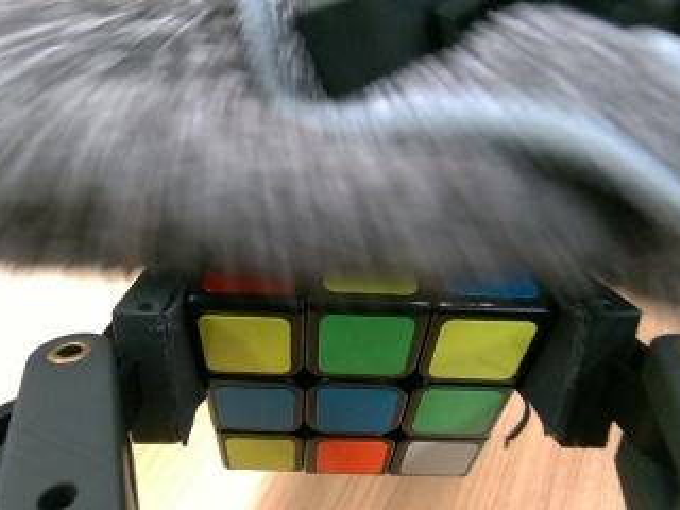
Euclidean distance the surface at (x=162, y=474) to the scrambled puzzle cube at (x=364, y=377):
5.5 inches
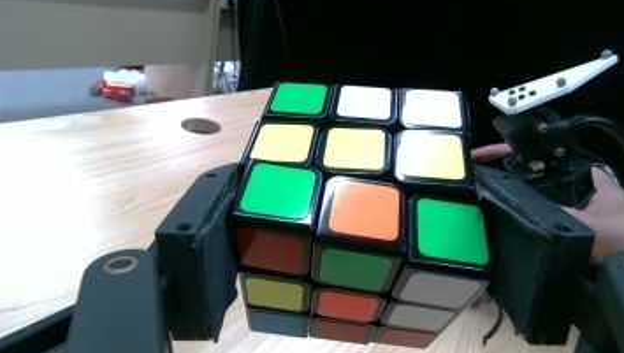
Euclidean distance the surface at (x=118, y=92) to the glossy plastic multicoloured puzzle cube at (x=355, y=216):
89.3 inches
